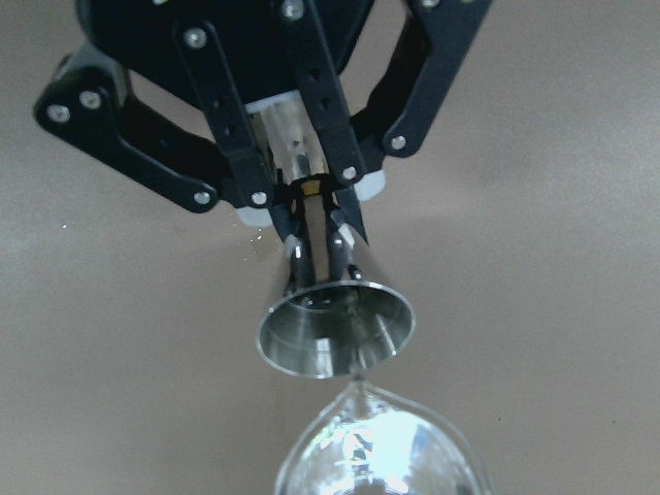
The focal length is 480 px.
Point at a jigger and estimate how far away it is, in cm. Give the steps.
Pixel: (335, 320)
Opposite edges: (322, 378), (362, 239)
Apparent size = sqrt((362 - 322)^2 + (378 - 239)^2) = 145 px
Physical size ≈ 5.0 cm
Distance from the camera = focal length * physical size / apparent size = 480 * 5.0 / 145 = 16.6 cm
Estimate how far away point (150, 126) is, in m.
0.135
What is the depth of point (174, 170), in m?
0.136
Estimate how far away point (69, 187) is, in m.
0.311
